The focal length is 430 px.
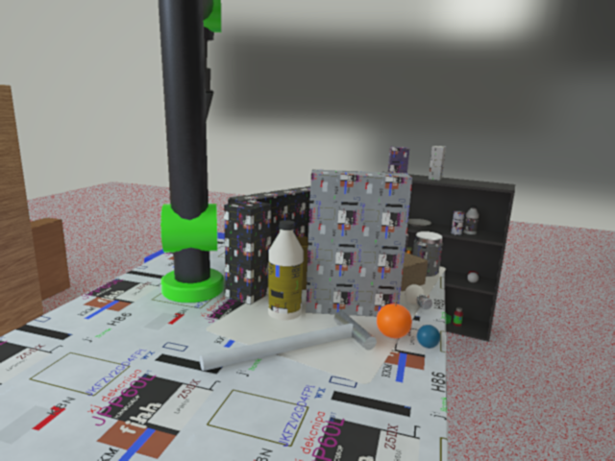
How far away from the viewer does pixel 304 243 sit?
1.058 meters

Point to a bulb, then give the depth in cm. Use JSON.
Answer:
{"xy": [417, 297], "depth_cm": 94.4}

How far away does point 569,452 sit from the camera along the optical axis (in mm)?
1625

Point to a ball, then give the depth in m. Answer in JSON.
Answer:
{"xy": [429, 336], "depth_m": 0.776}

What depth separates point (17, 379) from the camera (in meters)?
0.665

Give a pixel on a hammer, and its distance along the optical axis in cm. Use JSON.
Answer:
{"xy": [291, 343], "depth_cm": 75.8}

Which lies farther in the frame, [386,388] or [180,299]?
[180,299]

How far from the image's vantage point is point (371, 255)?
0.872 meters

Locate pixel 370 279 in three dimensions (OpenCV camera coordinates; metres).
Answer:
(0.129, 0.099, 0.886)

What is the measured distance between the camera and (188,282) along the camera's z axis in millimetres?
954

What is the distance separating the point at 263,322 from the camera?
2.851 ft

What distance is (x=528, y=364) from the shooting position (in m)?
2.190

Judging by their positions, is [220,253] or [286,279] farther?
[220,253]

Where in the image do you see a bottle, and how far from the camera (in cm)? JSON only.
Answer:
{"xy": [285, 275], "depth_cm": 85.3}

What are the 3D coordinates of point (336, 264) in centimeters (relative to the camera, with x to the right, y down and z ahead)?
(6.0, 6.9, 88.1)

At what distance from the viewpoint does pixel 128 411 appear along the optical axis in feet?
1.990

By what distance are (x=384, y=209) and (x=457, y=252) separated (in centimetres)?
188.0

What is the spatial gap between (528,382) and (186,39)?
2.072 m

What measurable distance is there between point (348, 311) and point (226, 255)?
289mm

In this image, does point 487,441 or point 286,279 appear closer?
point 286,279

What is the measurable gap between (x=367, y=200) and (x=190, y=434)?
50.4cm
